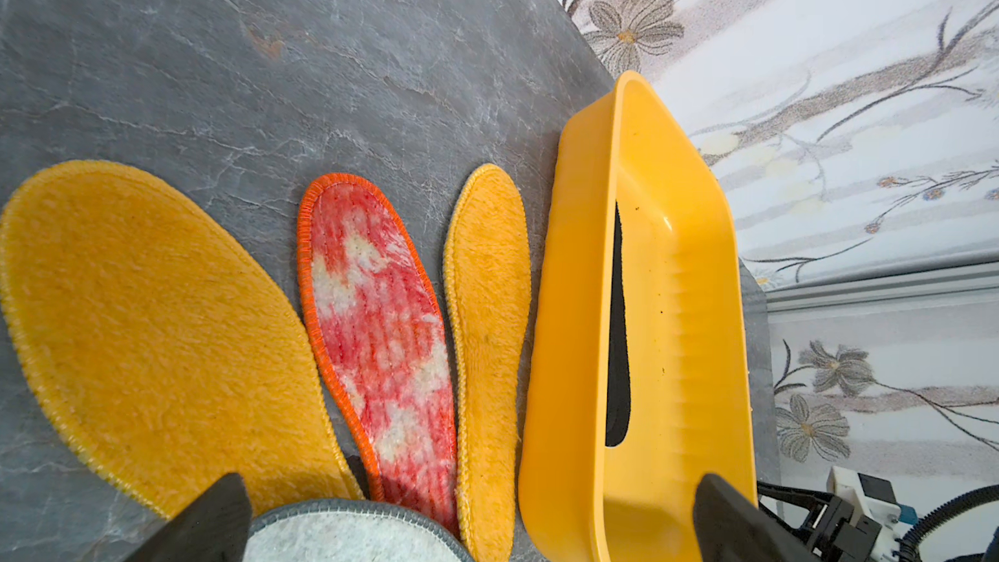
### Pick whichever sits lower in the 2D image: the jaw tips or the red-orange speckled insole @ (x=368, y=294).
the jaw tips

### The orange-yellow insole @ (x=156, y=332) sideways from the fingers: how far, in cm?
left: 11.5 centimeters

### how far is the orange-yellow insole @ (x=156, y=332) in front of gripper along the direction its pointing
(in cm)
around 6.5 centimeters

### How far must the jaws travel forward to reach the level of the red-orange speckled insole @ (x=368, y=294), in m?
around 0.123 meters

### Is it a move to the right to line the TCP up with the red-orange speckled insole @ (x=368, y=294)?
no

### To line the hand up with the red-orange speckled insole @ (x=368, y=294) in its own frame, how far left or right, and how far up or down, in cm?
left: 5.4 centimeters / down: 2.8 centimeters

